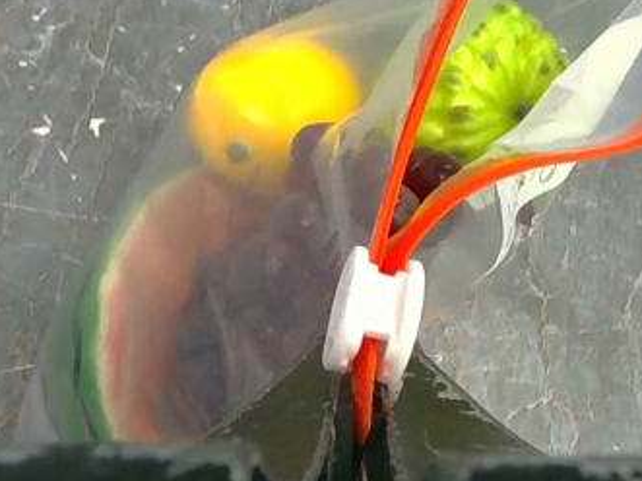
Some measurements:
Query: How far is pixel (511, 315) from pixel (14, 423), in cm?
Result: about 22.0 cm
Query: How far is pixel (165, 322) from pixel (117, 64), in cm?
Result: about 16.8 cm
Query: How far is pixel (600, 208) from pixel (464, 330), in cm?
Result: about 11.3 cm
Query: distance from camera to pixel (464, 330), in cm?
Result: about 35.3 cm
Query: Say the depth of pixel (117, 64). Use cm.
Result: about 39.2 cm
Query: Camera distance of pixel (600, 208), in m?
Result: about 0.400 m
